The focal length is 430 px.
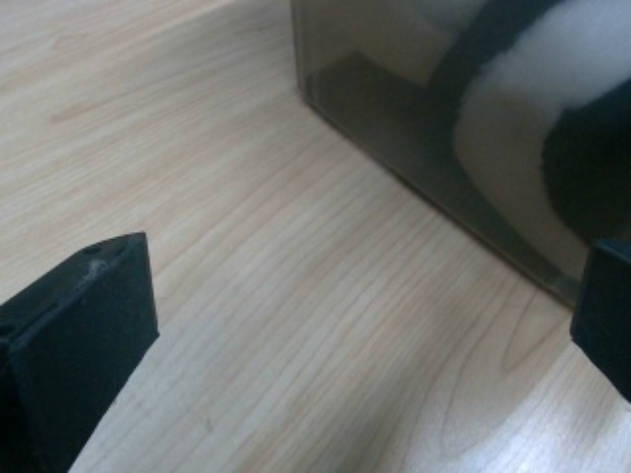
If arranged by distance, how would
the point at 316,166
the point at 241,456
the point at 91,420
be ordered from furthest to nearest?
the point at 316,166, the point at 241,456, the point at 91,420

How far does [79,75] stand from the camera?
0.231 metres

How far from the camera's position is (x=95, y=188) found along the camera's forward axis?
0.189 meters

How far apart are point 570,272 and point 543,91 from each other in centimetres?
6.8

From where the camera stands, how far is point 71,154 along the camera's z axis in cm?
19.9

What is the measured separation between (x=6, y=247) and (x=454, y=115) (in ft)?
0.588

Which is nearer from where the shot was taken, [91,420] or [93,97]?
[91,420]

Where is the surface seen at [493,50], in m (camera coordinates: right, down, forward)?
(0.055, -0.057, 0.130)

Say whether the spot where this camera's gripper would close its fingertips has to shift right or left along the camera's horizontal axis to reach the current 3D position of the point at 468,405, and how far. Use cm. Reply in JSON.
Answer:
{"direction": "right", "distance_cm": 4.1}

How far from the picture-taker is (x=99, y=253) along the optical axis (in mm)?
80

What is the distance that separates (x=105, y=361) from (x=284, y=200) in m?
0.125

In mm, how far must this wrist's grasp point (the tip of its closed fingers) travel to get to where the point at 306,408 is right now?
59

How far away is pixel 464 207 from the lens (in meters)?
0.177

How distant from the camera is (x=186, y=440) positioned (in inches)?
5.29

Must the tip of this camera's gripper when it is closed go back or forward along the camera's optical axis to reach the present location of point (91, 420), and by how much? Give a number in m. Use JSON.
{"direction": "back", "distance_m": 0.042}

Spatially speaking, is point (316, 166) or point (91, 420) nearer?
point (91, 420)

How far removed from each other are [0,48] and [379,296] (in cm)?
24.9

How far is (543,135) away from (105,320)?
0.130 meters

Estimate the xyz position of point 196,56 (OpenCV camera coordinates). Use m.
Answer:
(-0.069, -0.104, 0.247)

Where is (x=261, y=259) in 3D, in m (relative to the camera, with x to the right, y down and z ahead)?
(-0.022, 0.009, 0.173)

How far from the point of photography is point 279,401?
143 mm

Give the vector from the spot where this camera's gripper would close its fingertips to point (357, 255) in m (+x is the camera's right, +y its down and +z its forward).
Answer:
(0.006, 0.000, 0.063)

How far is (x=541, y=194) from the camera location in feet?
0.473

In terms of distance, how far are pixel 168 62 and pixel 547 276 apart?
0.727 ft

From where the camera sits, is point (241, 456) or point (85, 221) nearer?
point (241, 456)

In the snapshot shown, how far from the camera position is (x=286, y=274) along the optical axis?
169 millimetres

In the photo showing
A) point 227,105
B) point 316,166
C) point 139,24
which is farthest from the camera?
point 139,24
